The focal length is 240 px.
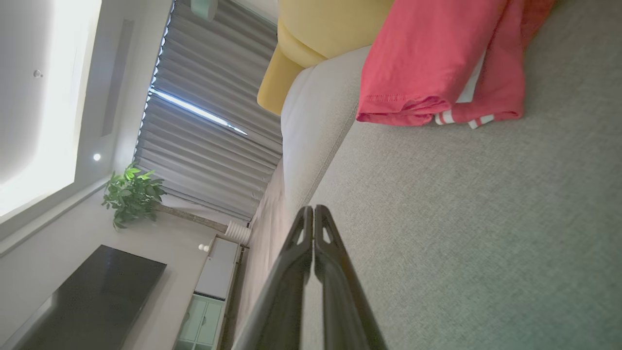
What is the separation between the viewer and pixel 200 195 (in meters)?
4.041

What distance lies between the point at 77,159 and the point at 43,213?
74.6 centimetres

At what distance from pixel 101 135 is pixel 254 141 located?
2052 millimetres

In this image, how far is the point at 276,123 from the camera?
3.616 metres

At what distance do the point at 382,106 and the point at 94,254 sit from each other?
10.854ft

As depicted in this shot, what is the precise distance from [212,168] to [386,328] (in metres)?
4.080

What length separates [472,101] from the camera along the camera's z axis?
15.8 centimetres

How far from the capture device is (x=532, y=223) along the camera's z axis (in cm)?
12.0

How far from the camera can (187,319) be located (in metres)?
2.096

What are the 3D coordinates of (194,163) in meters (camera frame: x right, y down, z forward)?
(-1.869, -0.496, 3.798)

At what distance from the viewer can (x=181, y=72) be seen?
3229 millimetres

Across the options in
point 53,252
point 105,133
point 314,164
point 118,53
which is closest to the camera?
point 314,164

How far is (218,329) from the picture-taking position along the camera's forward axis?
215.0cm

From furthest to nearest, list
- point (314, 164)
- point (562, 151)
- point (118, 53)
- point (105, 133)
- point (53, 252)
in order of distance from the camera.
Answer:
point (105, 133), point (118, 53), point (53, 252), point (314, 164), point (562, 151)

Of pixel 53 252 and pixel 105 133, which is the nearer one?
pixel 53 252

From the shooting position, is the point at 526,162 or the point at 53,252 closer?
the point at 526,162

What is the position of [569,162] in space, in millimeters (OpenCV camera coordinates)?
(130, -16, 114)

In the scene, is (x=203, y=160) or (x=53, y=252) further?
(x=203, y=160)

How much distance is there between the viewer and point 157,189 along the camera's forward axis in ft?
10.354

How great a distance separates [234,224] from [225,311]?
144.9cm

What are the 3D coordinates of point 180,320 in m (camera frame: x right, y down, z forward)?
(-1.313, 1.263, 2.352)

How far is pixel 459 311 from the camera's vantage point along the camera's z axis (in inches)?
5.39

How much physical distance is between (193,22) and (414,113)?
386.9 centimetres
